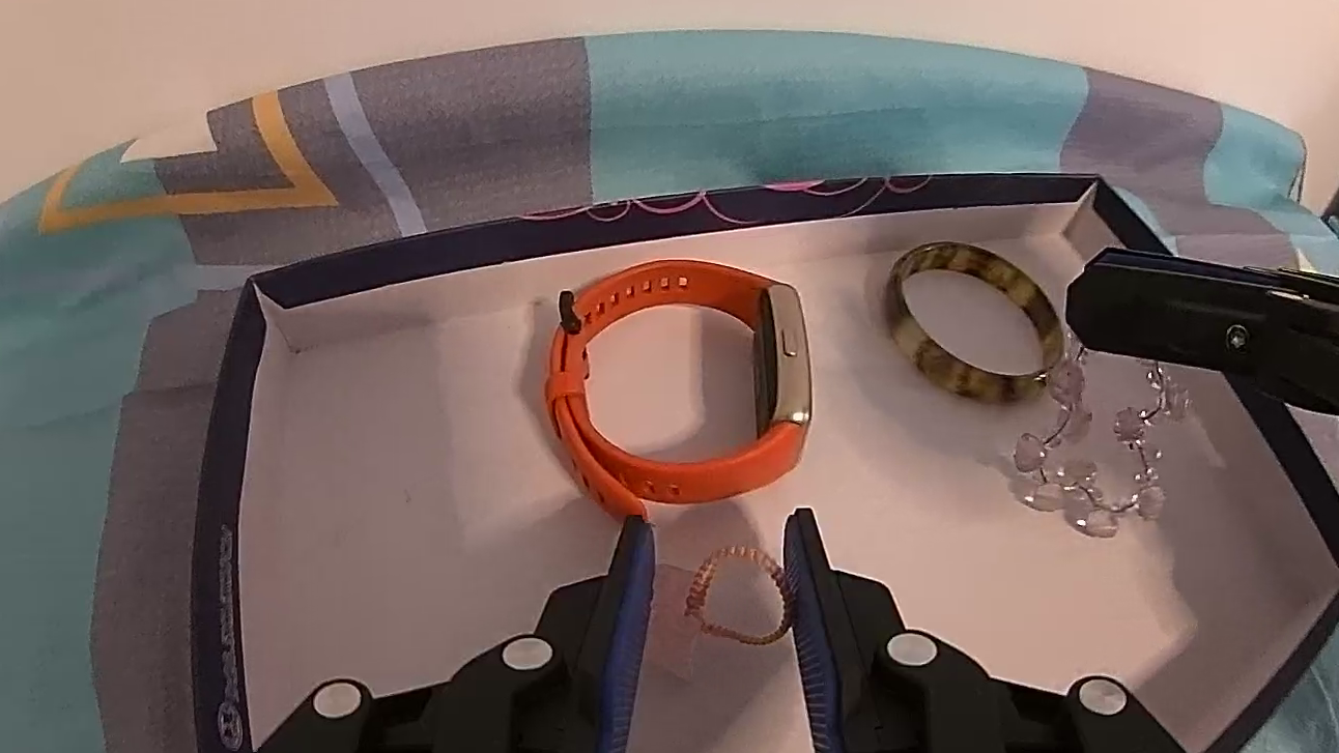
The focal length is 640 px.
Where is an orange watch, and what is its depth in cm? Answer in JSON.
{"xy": [619, 481], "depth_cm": 13.2}
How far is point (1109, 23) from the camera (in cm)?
26.0
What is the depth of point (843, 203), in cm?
18.6
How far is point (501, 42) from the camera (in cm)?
19.9
